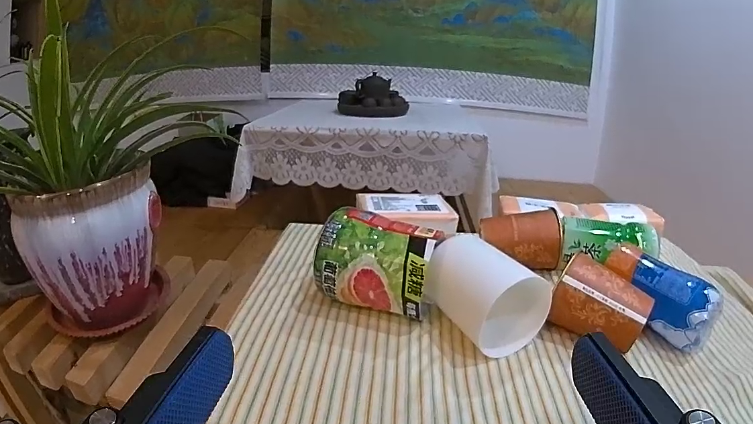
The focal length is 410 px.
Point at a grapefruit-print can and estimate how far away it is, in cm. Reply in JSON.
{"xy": [369, 261], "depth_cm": 32.9}
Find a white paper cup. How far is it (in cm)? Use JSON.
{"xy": [500, 303], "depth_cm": 29.0}
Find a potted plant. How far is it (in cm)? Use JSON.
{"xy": [86, 212], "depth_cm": 25.6}
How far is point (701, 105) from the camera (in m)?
1.06
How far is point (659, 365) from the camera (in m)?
0.29
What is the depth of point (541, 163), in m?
1.88
